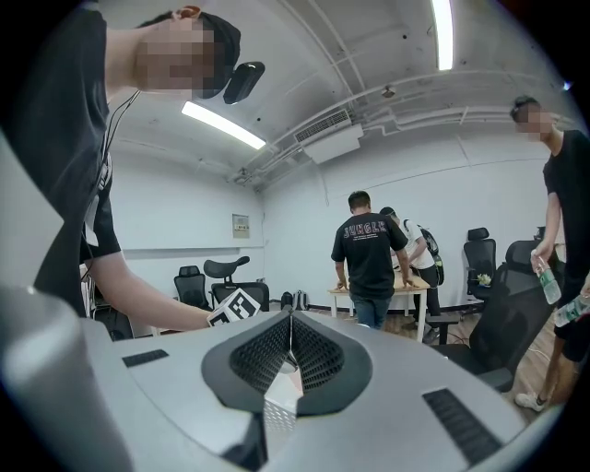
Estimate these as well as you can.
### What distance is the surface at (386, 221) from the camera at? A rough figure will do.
About 0.88 m from the camera.

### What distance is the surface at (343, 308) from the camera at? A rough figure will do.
About 2.36 m from the camera.

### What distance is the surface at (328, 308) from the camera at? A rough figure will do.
About 2.52 m from the camera.

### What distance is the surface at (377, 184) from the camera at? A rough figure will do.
About 2.02 m from the camera.

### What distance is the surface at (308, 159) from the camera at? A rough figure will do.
About 2.68 m from the camera.

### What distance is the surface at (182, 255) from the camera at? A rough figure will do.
About 2.07 m from the camera.

